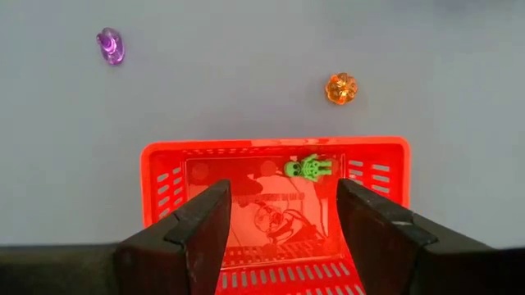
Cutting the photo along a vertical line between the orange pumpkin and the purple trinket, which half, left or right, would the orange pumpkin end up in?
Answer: right
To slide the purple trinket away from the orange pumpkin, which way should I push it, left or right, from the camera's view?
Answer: left
